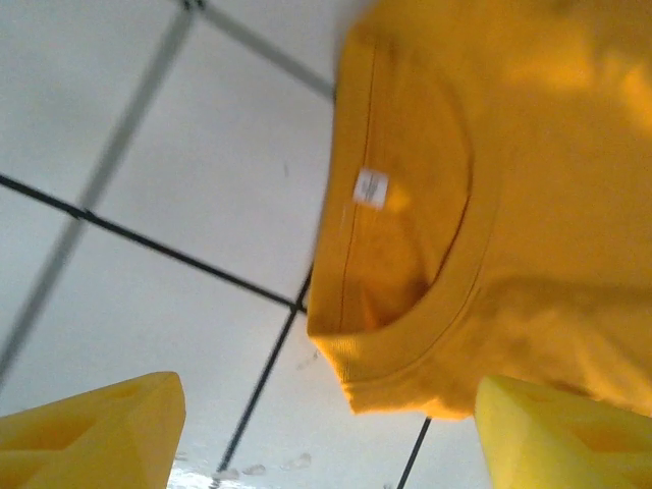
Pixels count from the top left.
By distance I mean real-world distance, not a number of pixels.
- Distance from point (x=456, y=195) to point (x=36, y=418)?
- It comes to 200 millimetres.
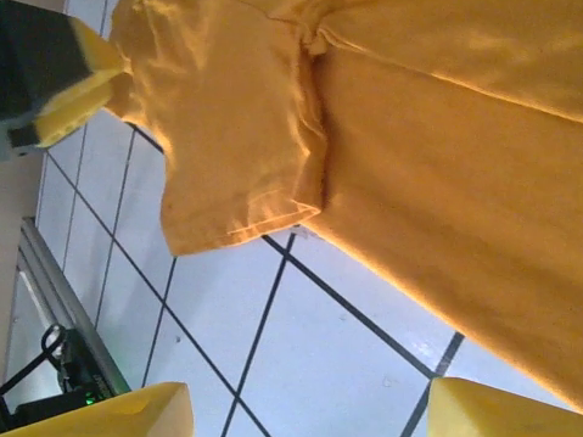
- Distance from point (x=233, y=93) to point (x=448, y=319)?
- It comes to 174 millimetres.
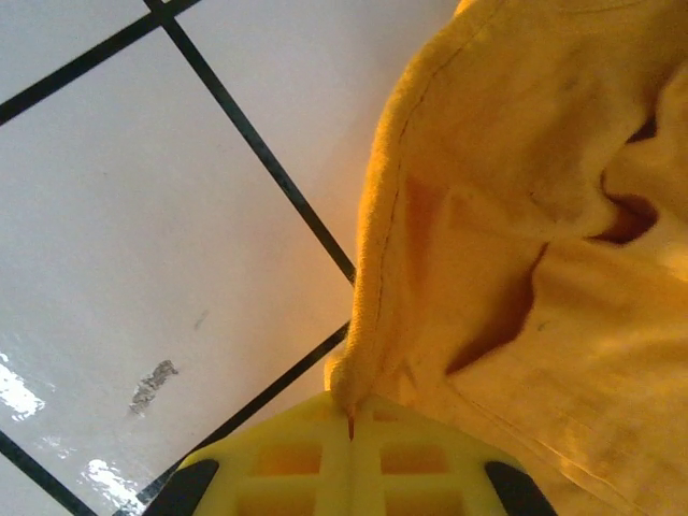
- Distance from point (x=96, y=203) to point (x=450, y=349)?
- It comes to 110 millimetres.
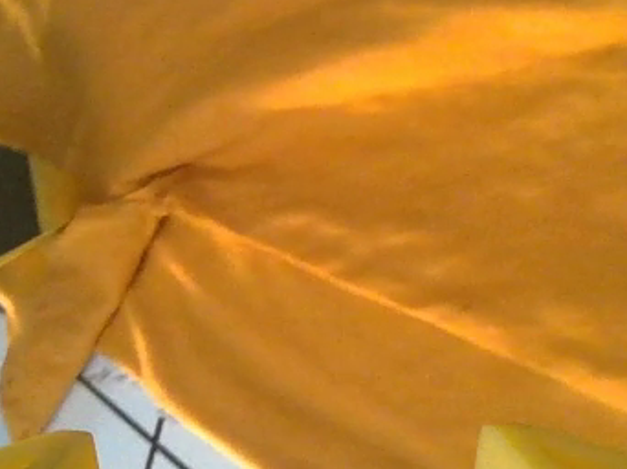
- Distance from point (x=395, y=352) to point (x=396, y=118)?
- It comes to 79 millimetres.
